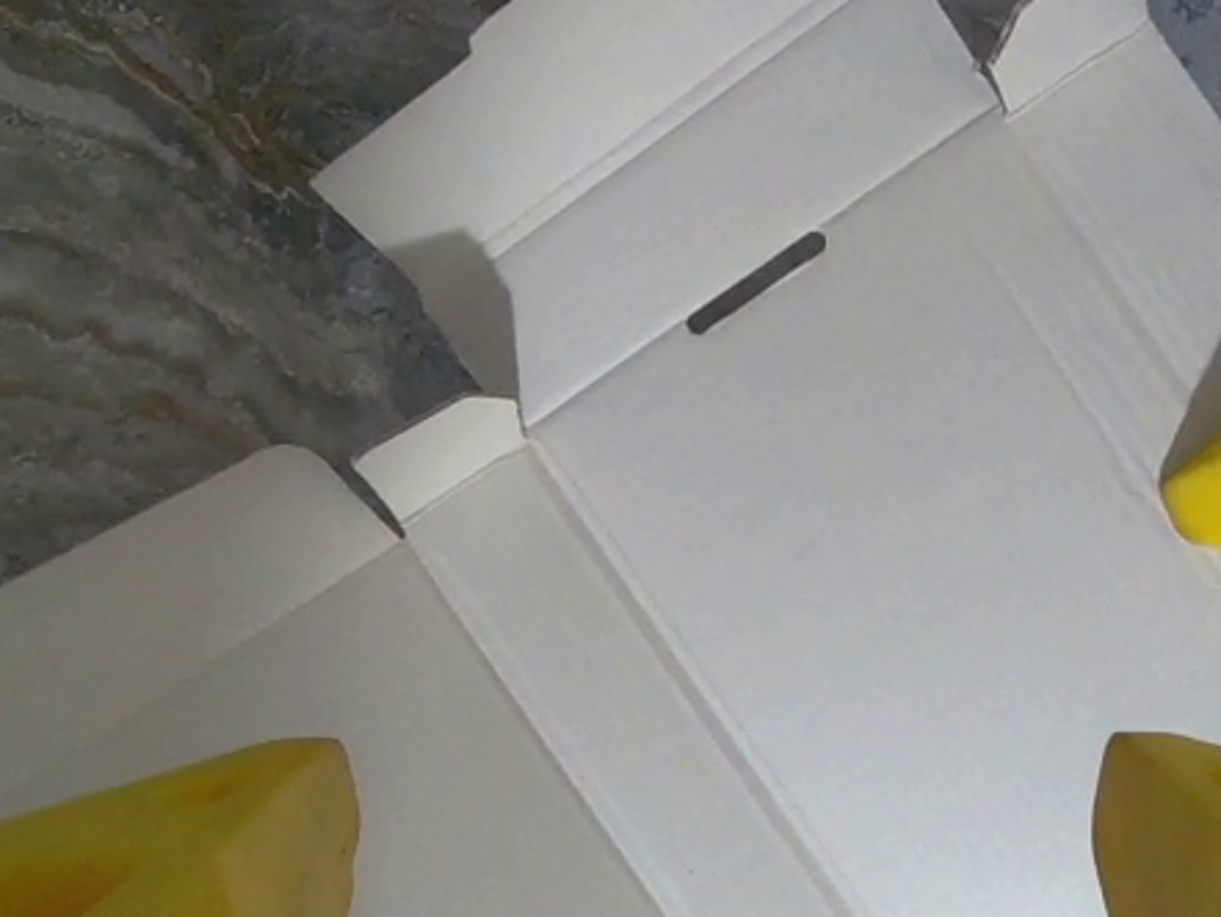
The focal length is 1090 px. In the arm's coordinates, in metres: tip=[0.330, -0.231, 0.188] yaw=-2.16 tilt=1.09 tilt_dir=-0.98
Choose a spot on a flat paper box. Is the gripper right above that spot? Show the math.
Flat paper box: pixel (860, 446)
Where the gripper would land: (218, 907)
Offset right in the picture ≈ 0.107 m
Offset up in the picture ≈ 0.102 m
Picture right, in the arm's axes = (cos(yaw), sin(yaw)) = (cos(-2.16), sin(-2.16)) = (-0.556, -0.831)
Picture up, in the arm's axes = (-sin(yaw), cos(yaw)) = (0.831, -0.556)
Move = offset right × picture right + offset up × picture up = 0.107 × (-0.556, -0.831) + 0.102 × (0.831, -0.556) = (0.025, -0.146) m
Target = tip + move = (0.330, -0.231) + (0.025, -0.146) = (0.355, -0.377) m
Distance to move = √(0.025² + (-0.146)²) = 0.148 m
Lined up (within 0.02 m)? 0.148 ≥ 0.02, so no
